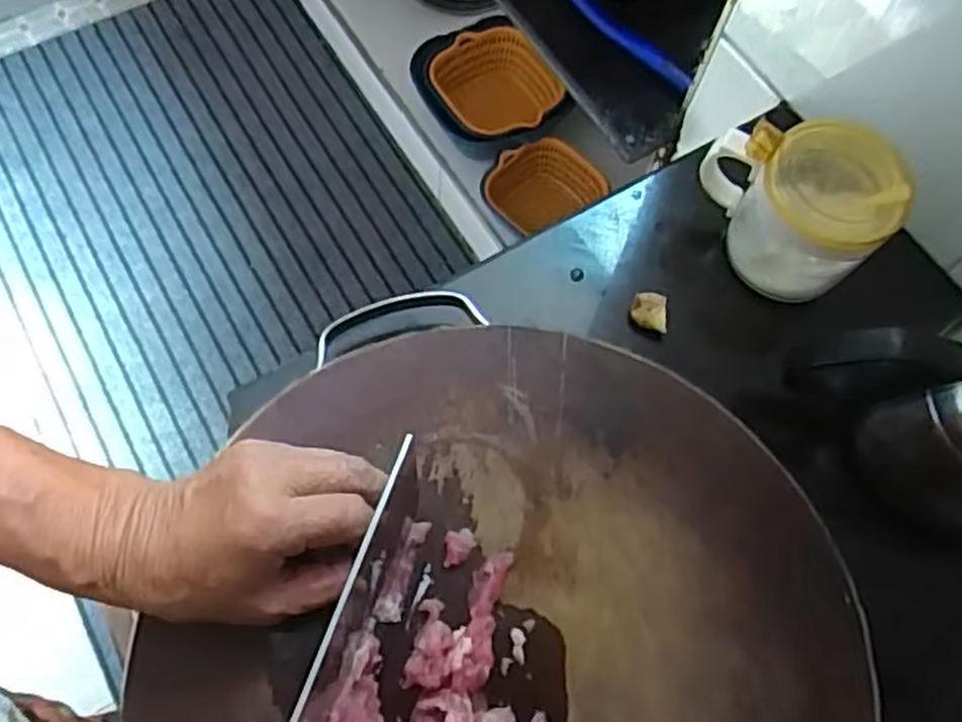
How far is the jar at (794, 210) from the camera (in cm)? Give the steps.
Opposite edges: (698, 178), (915, 179)
Real size ≈ 13.7 cm
Apparent size = √((915 − 698)² + (179 − 178)²) = 217 px
Focal length ≈ 780 px
Depth = focal length × real size / apparent size = 780 × 13.7 / 217 = 49.2 cm
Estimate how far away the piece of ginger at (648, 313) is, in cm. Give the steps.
Opposite edges: (648, 291), (648, 330)
Real size ≈ 2.5 cm
Apparent size = 330 − 291 = 39 px
Depth = focal length × real size / apparent size = 780 × 2.5 / 39 = 50.0 cm
